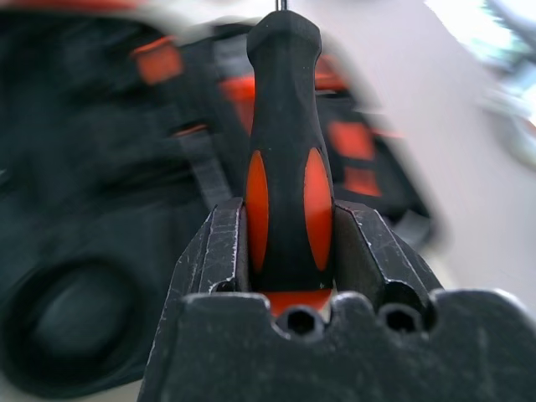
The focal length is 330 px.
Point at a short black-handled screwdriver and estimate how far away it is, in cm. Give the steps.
Pixel: (285, 160)
Edges: (249, 158), (326, 157)
Size in the image = √((326 − 249)² + (158 − 157)²) = 77 px
Physical size ≈ 2.2 cm
Depth = focal length × physical size ÷ size in the image = 330 × 2.2 ÷ 77 = 9.4 cm
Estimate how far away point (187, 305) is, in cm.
6.2
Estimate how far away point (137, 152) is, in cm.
21.2
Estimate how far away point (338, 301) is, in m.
0.062
